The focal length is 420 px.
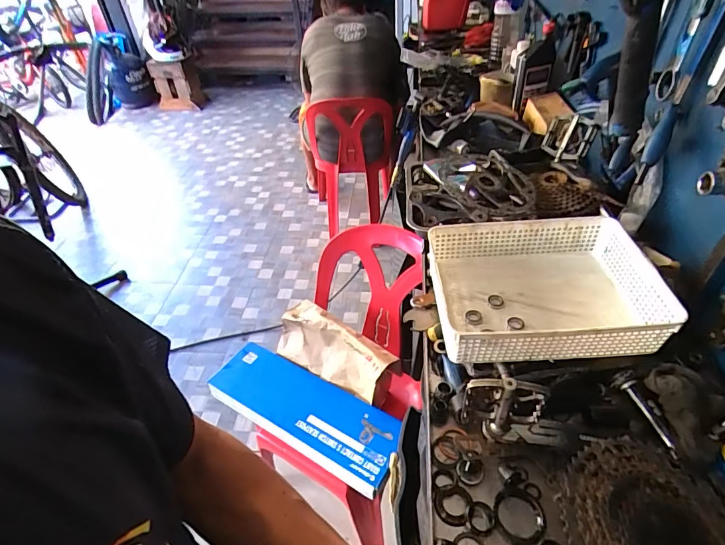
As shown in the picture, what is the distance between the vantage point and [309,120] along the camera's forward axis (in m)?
1.916

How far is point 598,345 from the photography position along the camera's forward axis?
0.602 m

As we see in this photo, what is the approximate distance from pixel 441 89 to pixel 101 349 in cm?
148.7

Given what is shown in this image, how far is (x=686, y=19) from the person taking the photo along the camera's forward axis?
0.684 m

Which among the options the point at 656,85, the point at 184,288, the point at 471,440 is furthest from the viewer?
the point at 184,288

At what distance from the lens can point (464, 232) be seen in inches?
29.95

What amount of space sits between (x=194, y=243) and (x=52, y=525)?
235.8cm

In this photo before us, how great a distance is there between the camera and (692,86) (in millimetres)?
683

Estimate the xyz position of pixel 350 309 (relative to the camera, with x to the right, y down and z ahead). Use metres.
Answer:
(-0.053, 0.169, 1.946)

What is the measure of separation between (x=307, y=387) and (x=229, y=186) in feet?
6.603

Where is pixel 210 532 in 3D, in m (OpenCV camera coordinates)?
(-0.135, 0.232, 0.379)

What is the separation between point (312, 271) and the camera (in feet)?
6.938

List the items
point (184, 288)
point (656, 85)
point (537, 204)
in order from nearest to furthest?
point (656, 85)
point (537, 204)
point (184, 288)

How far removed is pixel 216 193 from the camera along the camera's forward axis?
2672 mm

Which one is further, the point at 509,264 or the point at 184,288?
the point at 184,288

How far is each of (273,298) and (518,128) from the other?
1.325 m

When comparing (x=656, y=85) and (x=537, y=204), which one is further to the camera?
(x=537, y=204)

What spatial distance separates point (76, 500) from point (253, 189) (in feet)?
8.736

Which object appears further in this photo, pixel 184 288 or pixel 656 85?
pixel 184 288

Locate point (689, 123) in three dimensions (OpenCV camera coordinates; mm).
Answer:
(546, -249, 709)

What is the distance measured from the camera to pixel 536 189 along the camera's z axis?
2.895 ft

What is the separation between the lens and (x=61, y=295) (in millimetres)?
235

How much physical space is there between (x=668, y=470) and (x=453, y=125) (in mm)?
996
